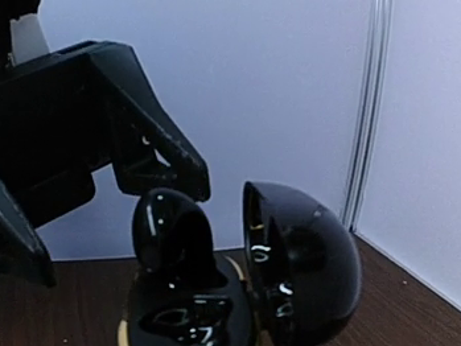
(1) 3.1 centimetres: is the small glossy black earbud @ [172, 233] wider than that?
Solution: No.
